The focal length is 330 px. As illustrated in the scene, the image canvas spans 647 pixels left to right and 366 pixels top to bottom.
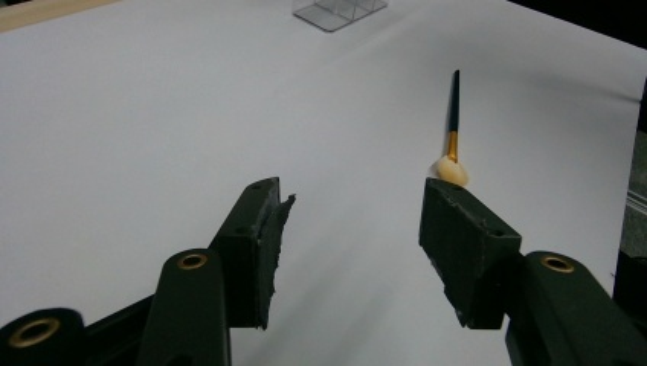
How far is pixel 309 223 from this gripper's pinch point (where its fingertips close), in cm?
9.6

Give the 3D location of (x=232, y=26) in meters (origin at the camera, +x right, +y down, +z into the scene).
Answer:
(-0.095, -0.164, 0.346)

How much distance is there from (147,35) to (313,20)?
172 mm

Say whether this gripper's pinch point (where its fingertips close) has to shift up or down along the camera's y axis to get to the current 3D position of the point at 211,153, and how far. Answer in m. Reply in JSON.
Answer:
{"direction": "up", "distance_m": 0.028}

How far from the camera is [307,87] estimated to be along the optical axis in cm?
29.4

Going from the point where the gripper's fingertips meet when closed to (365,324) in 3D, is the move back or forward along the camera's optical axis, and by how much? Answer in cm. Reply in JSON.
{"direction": "forward", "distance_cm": 5.8}

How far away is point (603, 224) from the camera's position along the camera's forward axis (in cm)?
23.7

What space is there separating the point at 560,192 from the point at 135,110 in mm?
331

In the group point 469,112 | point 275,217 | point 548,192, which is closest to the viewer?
point 275,217

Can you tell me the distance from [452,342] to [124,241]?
0.186 m

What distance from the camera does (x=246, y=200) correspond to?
0.298 ft

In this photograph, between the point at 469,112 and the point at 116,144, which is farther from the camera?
the point at 469,112

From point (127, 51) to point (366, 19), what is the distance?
0.260m

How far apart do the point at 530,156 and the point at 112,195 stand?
31.1cm

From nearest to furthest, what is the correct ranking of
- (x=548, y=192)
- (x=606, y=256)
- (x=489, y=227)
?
(x=489, y=227), (x=606, y=256), (x=548, y=192)

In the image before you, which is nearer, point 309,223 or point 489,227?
point 489,227

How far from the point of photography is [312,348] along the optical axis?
16.1 cm

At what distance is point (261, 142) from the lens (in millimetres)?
245

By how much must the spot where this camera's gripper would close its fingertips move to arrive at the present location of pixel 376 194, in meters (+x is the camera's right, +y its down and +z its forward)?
(0.026, 0.000, 0.114)

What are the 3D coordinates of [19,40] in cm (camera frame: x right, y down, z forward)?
(-26.5, -12.4, 28.7)

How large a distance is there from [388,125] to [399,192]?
2.76 inches

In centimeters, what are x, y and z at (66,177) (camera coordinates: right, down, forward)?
(-16.1, -0.3, 20.5)

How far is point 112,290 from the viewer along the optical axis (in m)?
0.166

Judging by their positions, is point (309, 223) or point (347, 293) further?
point (309, 223)

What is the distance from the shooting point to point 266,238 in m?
0.081

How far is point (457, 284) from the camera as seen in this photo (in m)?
0.080

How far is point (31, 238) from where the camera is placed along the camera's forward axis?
0.585 ft
